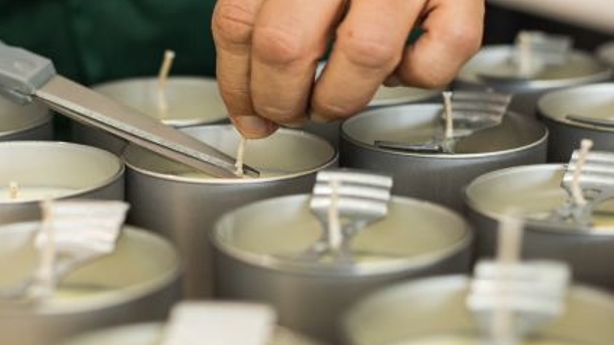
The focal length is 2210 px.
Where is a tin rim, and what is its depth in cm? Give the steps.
Location: (343, 268)
Edges: (215, 248), (471, 242)
Size in pixels = √((471 - 215)² + (248 - 242)²) = 256 px
Actual size ≈ 7.2 cm
Distance = focal length · actual size / size in pixels = 2210 · 7.2 / 256 = 62.2 cm
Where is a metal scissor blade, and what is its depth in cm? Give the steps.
Location: (134, 128)
Edges: (41, 87), (256, 174)
Size in pixels = √((256 - 41)² + (174 - 87)²) = 232 px
Actual size ≈ 8.3 cm
Distance = focal length · actual size / size in pixels = 2210 · 8.3 / 232 = 79.1 cm
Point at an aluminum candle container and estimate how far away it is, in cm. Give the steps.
Location: (328, 284)
Edges: (215, 270), (471, 244)
Size in pixels = √((471 - 215)² + (270 - 244)²) = 257 px
Actual size ≈ 7.5 cm
Distance = focal length · actual size / size in pixels = 2210 · 7.5 / 257 = 64.5 cm
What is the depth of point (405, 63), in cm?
76.4
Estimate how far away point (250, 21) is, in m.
0.76
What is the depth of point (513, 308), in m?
0.61
